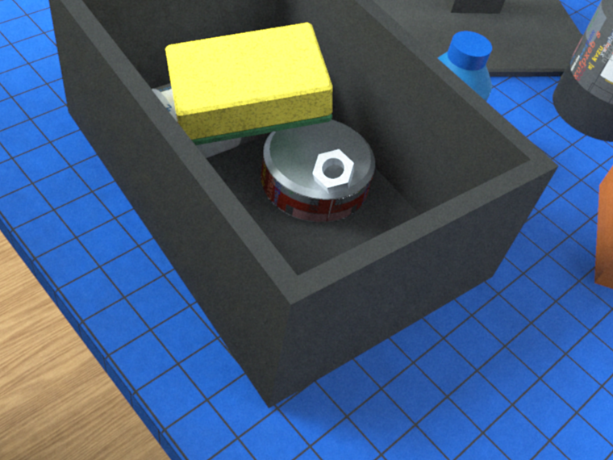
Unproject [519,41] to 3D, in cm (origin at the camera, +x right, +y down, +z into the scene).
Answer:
(21.3, -18.9, 70.0)

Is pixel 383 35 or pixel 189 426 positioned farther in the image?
pixel 383 35

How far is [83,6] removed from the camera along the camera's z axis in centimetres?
46.4

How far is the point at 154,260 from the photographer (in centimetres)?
49.0

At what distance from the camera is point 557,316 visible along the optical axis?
50.6 cm

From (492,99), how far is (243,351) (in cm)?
36.5

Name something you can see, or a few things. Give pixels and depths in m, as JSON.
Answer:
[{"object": "sponge", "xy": [249, 84], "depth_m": 0.469}, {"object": "nut", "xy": [329, 161], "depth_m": 0.501}, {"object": "can", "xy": [298, 166], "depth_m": 0.512}]

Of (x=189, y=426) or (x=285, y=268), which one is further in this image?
(x=189, y=426)

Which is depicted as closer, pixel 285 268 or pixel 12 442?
pixel 285 268

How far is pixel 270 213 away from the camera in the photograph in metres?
0.527

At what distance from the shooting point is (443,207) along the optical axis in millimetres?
394

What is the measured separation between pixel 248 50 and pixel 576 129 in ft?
1.077

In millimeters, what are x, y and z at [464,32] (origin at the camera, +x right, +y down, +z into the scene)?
(118, -148, 524)

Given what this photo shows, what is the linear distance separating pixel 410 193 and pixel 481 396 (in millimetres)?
167

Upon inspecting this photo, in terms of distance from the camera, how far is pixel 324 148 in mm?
528

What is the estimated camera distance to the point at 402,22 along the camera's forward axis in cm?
69.4

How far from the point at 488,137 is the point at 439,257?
9.1 centimetres

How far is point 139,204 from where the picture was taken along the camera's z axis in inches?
19.56
